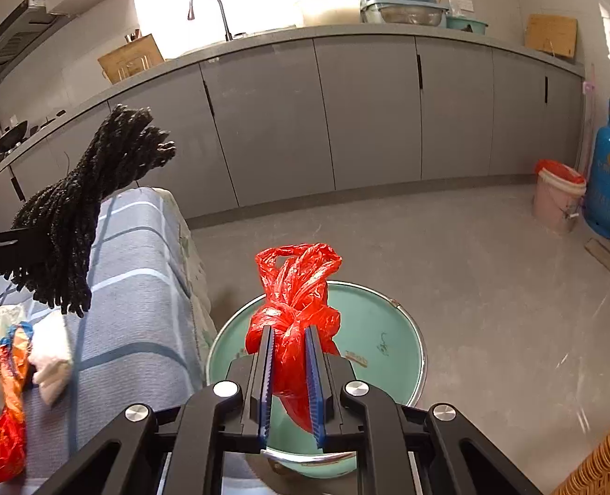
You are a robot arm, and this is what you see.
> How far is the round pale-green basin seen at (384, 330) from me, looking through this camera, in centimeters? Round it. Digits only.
33
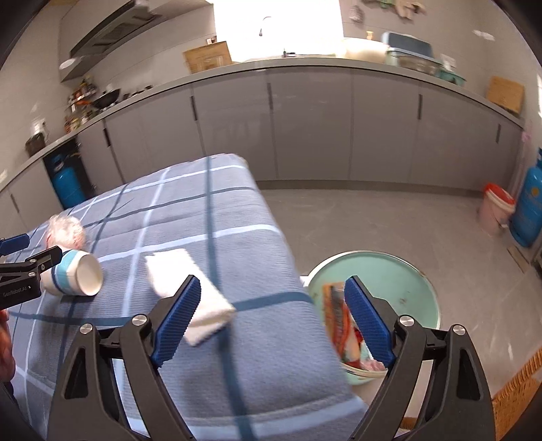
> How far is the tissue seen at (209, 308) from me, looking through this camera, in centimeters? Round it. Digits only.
14
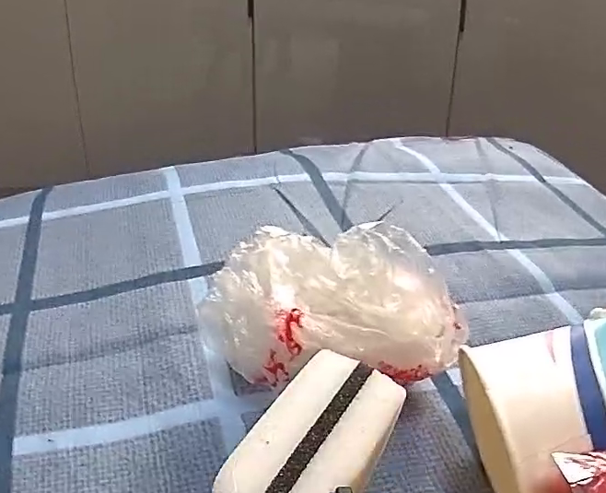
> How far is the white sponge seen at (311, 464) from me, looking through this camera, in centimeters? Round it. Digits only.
12
